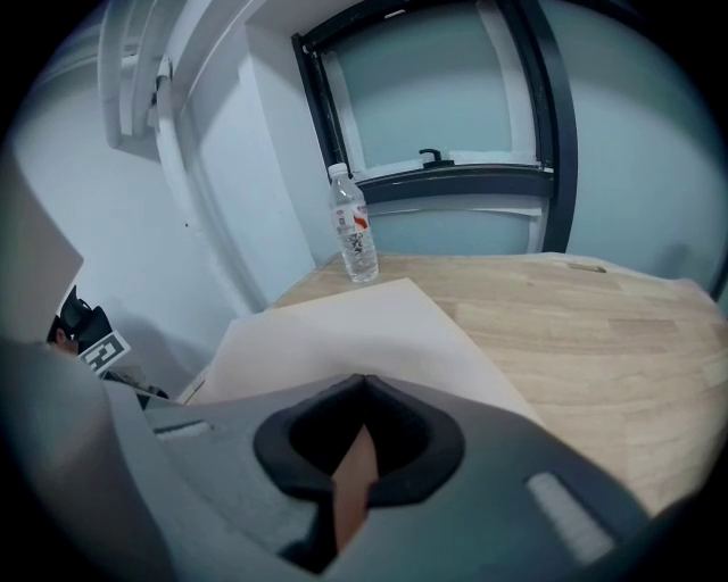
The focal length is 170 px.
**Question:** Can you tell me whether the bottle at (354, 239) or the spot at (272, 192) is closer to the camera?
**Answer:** The bottle at (354, 239).

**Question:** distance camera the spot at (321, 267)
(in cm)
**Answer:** Approx. 49.0 centimeters.

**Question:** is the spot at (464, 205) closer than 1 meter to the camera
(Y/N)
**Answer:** Y.

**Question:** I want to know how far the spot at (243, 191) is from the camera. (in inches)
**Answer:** Approx. 26.5 inches.

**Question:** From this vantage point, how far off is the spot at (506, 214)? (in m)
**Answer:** Approx. 0.539 meters.

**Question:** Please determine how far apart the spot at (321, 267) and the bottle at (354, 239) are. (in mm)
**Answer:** Approx. 218 millimeters.

